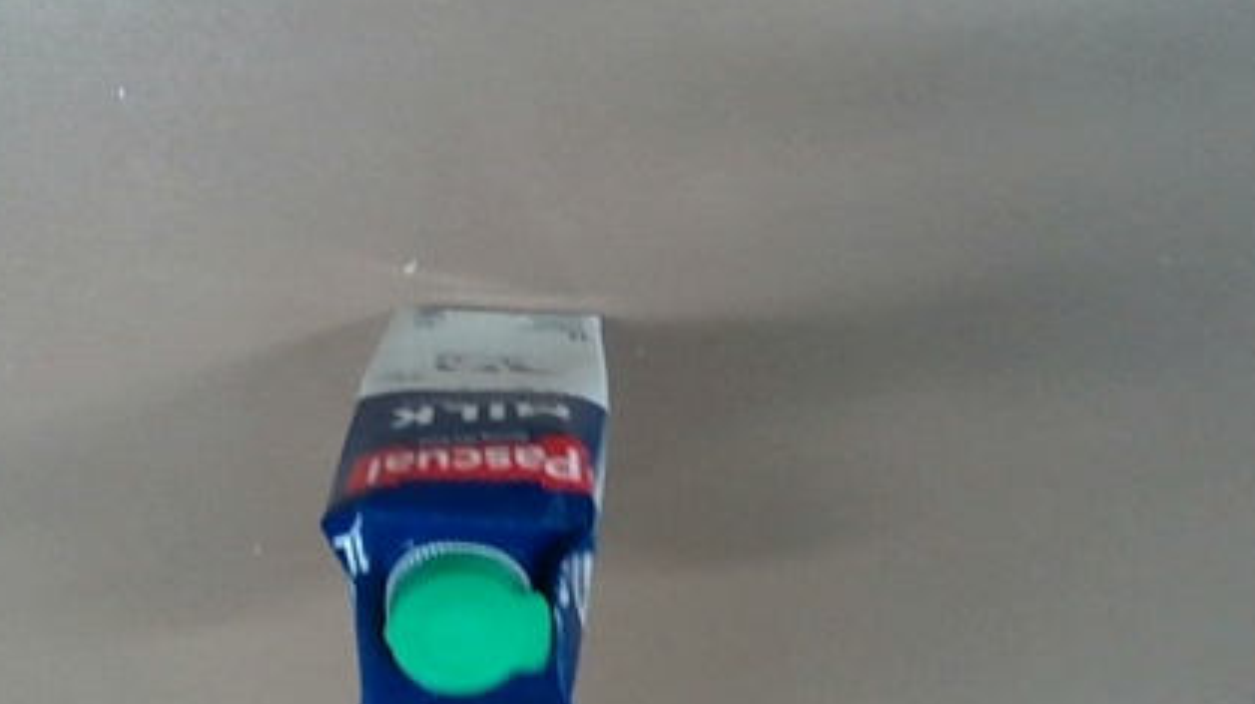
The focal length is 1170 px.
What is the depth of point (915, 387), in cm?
44.0
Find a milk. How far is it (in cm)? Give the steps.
Location: (471, 576)
Opposite edges: (341, 571), (587, 576)
Apparent size = sqrt((587 - 341)^2 + (576 - 571)^2) = 246 px
Physical size ≈ 5.6 cm
Distance = focal length * physical size / apparent size = 1170 * 5.6 / 246 = 26.6 cm
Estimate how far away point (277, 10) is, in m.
0.40
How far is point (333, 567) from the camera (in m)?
0.47
